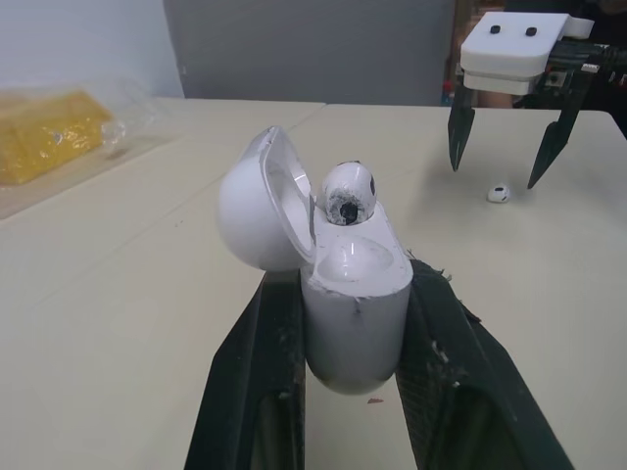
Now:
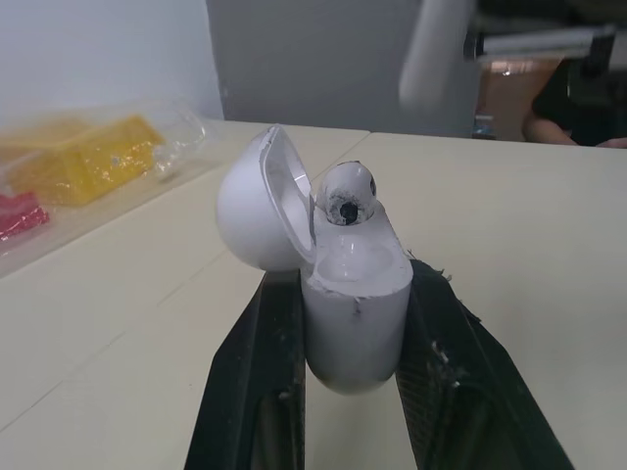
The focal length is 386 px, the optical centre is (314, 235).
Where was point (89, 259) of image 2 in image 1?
[22, 239]
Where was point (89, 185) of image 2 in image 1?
[27, 163]
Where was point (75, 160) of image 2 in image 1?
[9, 135]
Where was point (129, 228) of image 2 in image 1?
[68, 207]
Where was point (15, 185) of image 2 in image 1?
out of view
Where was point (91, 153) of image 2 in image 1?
[28, 128]
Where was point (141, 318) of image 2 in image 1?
[71, 297]
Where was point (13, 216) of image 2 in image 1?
out of view
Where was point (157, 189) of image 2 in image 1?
[101, 167]
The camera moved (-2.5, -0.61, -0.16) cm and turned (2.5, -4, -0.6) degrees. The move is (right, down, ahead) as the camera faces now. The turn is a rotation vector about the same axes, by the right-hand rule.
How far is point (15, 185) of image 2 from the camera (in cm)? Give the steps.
In image 1: out of view, so can't triangulate
Estimated depth ~ 42.9 cm
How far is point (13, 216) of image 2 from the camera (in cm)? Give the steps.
In image 1: out of view, so can't triangulate
Estimated depth ~ 39.7 cm
